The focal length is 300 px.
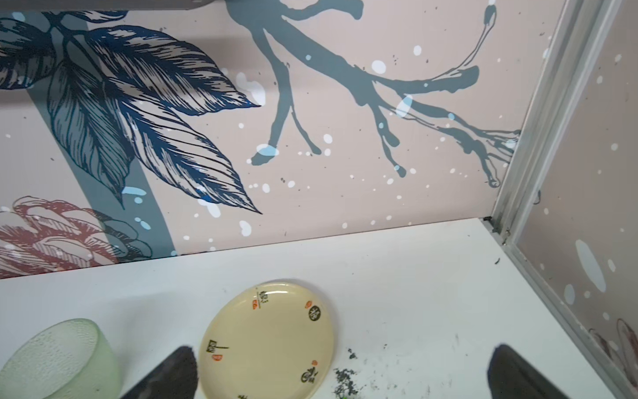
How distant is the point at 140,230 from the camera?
0.48m

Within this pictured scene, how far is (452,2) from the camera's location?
0.33 metres

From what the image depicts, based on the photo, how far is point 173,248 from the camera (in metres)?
0.50

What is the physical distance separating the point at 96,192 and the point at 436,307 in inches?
19.16

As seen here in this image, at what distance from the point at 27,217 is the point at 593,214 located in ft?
2.51

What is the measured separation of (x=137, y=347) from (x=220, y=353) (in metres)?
0.10

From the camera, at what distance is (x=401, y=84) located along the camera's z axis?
0.39 metres

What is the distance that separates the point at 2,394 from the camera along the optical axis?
0.907ft

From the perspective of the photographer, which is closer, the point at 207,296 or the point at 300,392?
the point at 300,392

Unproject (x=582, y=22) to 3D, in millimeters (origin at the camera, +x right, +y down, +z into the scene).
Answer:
(321, -201, 326)

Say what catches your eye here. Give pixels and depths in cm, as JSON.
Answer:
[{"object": "plate", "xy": [265, 351], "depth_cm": 35.8}, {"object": "pale greenish tumbler", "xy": [55, 369], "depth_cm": 31.8}]

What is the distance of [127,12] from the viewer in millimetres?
326

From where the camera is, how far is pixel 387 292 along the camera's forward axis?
1.339 ft

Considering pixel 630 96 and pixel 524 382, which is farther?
pixel 630 96

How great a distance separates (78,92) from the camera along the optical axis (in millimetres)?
366

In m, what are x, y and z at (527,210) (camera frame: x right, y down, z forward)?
(0.355, 0.017, 0.473)

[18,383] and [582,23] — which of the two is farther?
[582,23]

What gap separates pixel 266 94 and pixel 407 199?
0.906 feet
